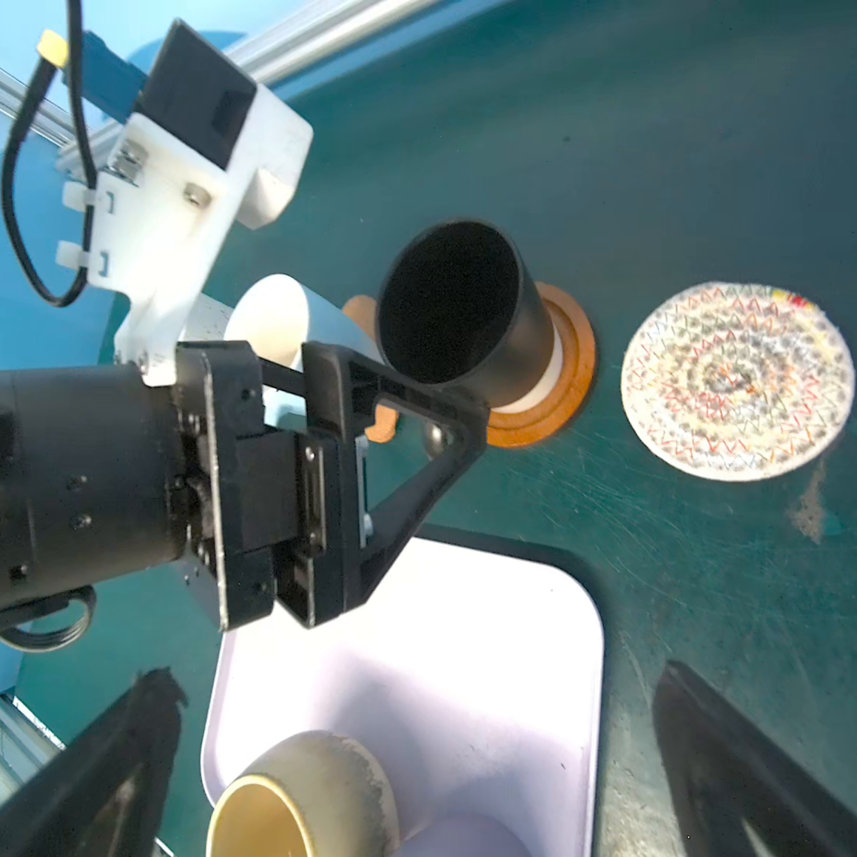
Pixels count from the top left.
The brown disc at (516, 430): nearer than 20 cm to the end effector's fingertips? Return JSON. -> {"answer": false}
